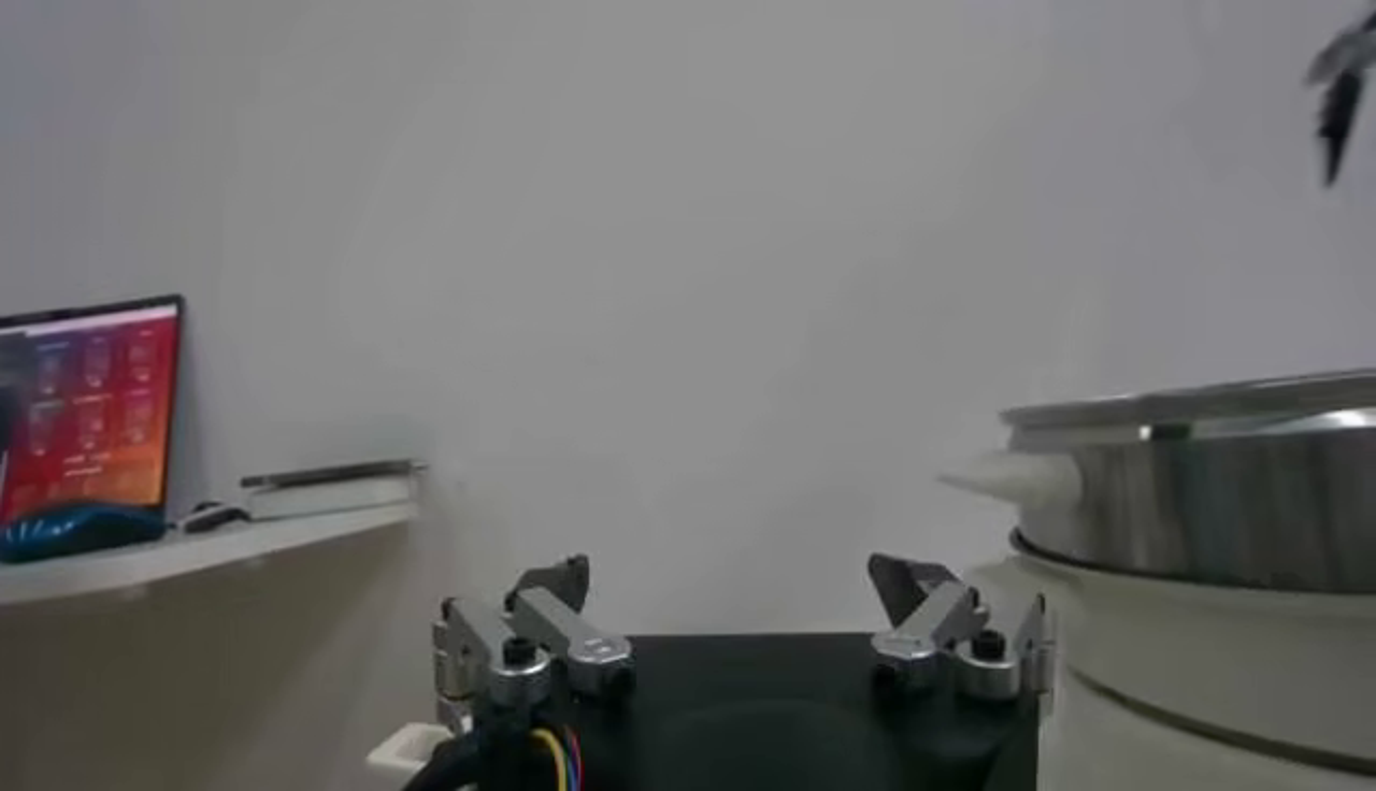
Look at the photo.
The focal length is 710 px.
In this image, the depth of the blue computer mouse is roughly 459 millimeters.
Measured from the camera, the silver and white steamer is 262 millimeters away.
